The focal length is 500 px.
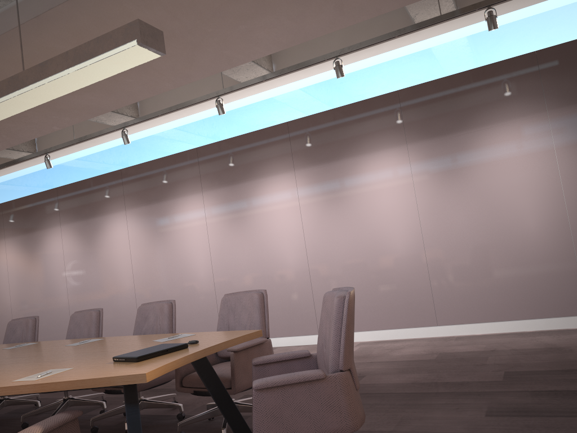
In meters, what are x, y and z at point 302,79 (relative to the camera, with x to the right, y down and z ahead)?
(0.20, -1.96, 7.15)

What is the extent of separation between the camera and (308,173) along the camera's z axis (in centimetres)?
673

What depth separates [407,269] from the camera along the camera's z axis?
612cm

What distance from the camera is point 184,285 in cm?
762

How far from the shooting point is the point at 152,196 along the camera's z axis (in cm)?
793

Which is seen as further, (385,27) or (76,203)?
(76,203)

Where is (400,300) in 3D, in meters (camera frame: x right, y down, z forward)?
(1.38, 1.03, 6.15)

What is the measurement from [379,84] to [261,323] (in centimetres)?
415

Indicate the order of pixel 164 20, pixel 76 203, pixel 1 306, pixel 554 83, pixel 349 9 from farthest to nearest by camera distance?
pixel 1 306
pixel 76 203
pixel 554 83
pixel 349 9
pixel 164 20

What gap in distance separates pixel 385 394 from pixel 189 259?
439cm

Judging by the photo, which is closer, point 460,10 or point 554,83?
point 460,10

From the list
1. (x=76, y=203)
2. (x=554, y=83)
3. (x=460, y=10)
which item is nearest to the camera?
(x=460, y=10)

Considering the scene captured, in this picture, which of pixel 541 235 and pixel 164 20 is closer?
pixel 164 20

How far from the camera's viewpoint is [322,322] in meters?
2.74

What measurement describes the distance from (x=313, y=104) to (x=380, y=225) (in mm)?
2048

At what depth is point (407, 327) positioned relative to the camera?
20.0 ft

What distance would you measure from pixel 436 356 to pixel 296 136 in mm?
3390

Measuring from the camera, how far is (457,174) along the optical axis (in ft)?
19.3

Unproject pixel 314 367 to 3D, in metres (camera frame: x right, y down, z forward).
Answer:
(0.15, 0.85, 2.82)

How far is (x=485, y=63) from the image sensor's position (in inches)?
239

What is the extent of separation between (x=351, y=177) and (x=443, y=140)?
1.21 metres

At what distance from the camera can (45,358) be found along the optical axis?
3.16 meters

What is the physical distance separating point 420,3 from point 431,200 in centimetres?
224
